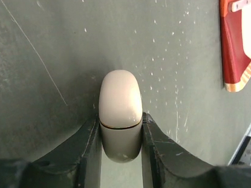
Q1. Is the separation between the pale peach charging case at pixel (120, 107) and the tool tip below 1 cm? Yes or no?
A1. no

